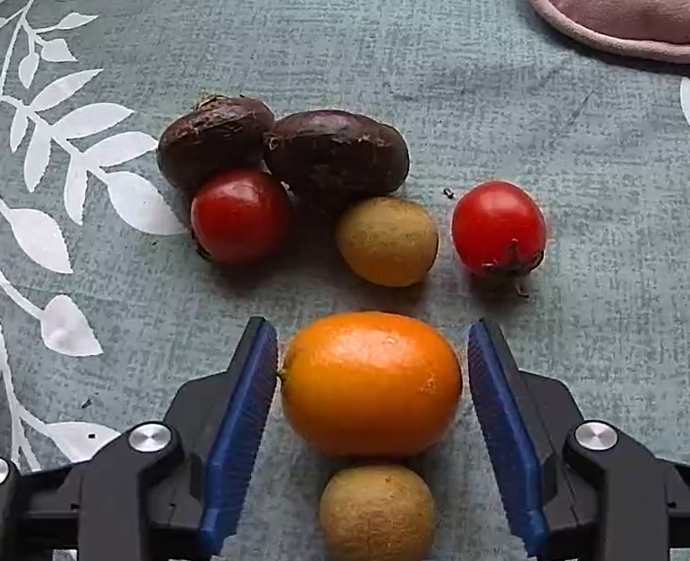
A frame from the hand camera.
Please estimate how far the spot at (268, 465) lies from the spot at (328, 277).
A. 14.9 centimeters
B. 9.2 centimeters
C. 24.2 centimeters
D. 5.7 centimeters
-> D
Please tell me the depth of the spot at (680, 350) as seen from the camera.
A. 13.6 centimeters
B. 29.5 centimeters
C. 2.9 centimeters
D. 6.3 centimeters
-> A
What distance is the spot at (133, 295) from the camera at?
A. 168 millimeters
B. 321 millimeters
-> A
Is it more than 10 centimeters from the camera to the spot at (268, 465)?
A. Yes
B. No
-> A
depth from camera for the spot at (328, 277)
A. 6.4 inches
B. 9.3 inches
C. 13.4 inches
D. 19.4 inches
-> A
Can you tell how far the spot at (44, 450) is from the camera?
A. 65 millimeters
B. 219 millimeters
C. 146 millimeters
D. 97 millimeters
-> C
